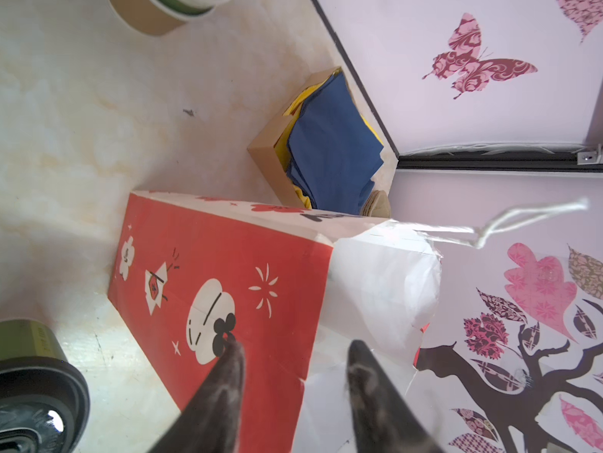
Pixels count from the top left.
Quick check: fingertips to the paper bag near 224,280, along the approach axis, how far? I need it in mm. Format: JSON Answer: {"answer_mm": 48}
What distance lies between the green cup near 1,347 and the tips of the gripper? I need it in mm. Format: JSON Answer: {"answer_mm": 217}
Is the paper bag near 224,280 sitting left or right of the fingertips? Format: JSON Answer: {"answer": "left"}
